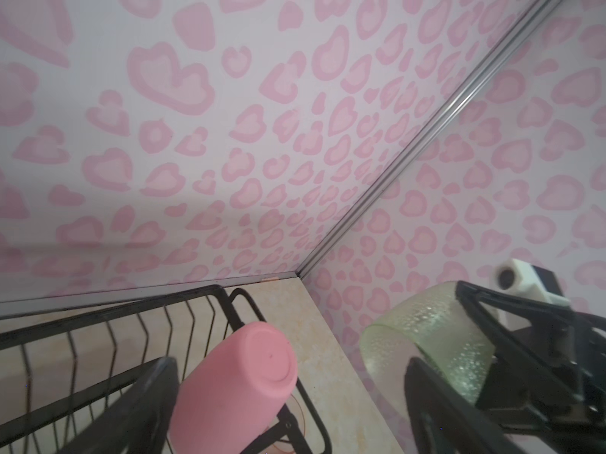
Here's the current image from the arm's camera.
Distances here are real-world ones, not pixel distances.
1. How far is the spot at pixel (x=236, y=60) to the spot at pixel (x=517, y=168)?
Looks like 0.646 meters.
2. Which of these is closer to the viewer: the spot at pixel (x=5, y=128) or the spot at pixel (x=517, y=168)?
The spot at pixel (x=5, y=128).
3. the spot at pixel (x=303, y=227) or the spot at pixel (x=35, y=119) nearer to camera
The spot at pixel (x=35, y=119) is the nearer one.
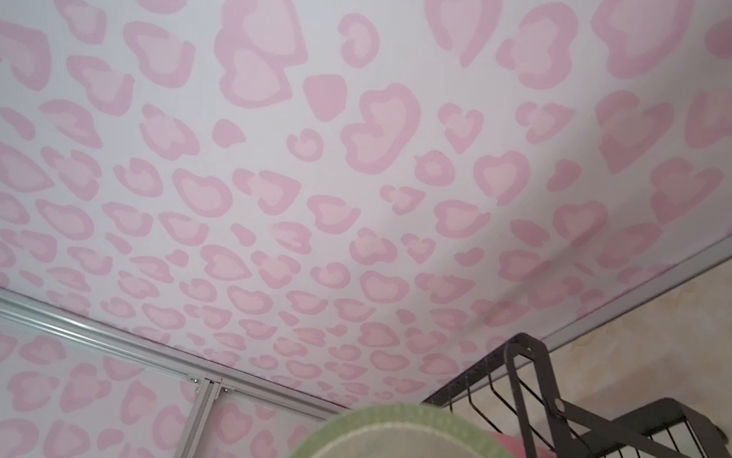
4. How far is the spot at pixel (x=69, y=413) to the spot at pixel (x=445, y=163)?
Looks like 0.713 meters.
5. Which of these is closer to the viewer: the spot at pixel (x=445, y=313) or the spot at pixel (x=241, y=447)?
The spot at pixel (x=445, y=313).
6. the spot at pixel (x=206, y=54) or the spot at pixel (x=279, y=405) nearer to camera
The spot at pixel (x=206, y=54) is the nearer one.
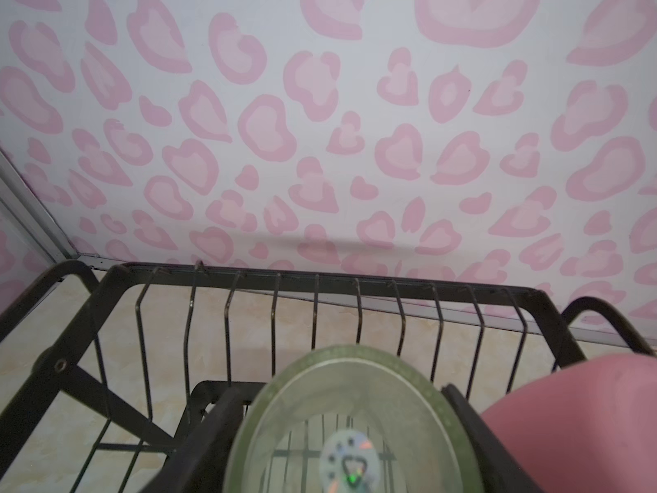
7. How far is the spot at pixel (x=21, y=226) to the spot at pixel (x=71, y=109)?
Looks like 0.240 meters.
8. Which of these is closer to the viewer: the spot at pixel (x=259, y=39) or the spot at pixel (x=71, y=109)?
The spot at pixel (x=259, y=39).
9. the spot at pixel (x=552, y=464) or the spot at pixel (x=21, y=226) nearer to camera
The spot at pixel (x=552, y=464) is the nearer one.
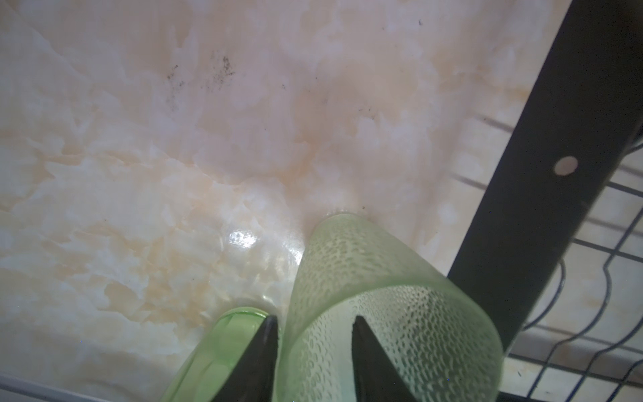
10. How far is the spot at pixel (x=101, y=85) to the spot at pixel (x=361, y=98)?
Looks like 0.162 meters.
